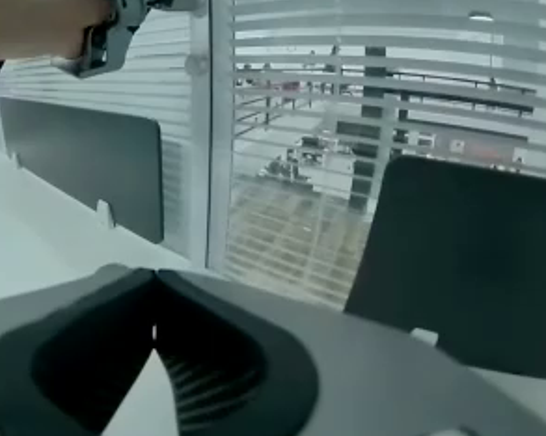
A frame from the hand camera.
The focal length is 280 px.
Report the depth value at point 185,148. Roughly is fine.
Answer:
41cm
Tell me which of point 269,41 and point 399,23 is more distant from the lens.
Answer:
point 269,41
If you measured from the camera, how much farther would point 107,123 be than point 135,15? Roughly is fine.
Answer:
23cm
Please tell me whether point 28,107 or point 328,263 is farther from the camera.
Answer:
point 28,107
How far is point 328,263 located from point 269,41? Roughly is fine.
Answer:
29cm
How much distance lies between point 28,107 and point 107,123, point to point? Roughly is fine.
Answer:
36cm
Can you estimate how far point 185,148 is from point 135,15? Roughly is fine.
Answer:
24cm
